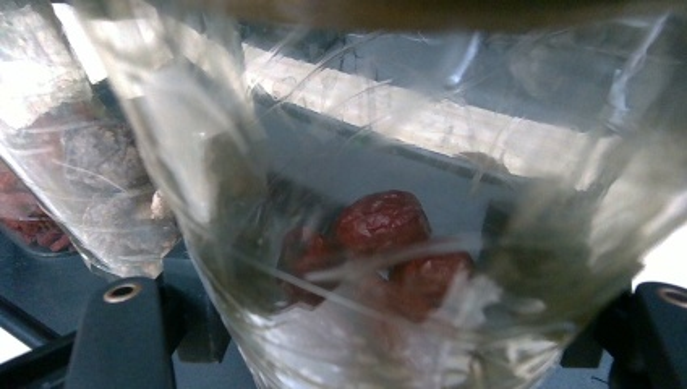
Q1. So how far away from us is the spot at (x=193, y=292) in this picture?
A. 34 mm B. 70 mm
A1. B. 70 mm

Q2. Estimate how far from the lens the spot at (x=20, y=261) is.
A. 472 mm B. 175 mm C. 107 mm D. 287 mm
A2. B. 175 mm

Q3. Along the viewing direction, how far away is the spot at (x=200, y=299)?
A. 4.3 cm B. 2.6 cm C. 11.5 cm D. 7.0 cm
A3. D. 7.0 cm

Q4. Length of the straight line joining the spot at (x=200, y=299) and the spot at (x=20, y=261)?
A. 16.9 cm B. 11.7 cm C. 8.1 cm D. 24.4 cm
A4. A. 16.9 cm

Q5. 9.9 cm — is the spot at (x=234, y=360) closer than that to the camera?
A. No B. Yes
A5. A. No

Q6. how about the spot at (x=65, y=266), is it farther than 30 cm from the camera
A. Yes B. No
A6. B. No

